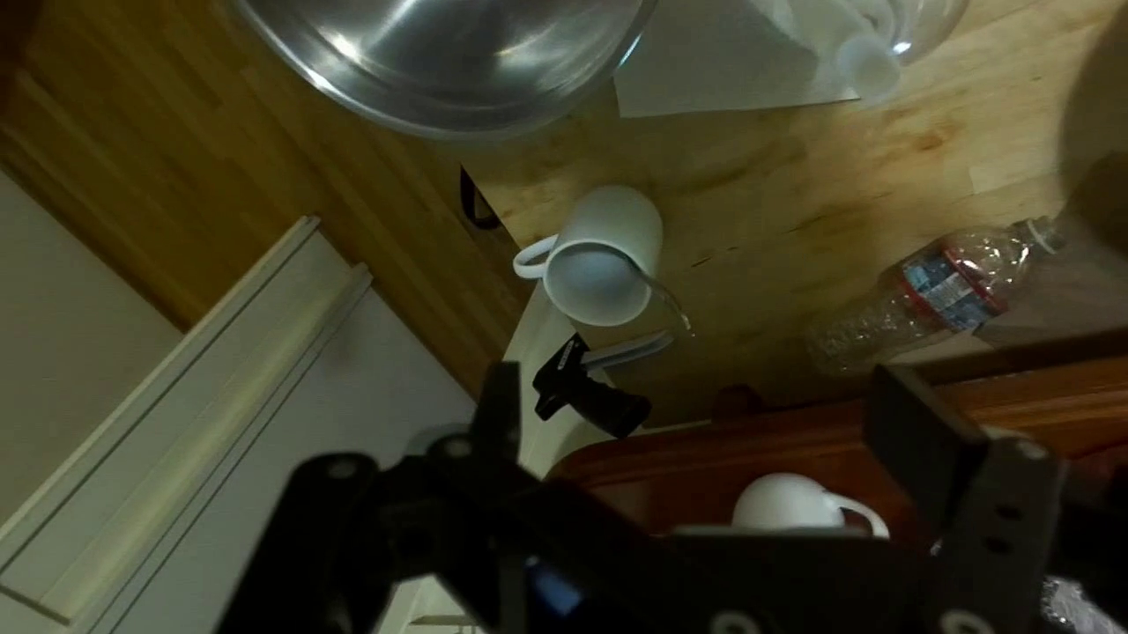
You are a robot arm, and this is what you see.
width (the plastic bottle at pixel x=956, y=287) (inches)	2.8
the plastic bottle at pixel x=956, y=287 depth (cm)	46.2
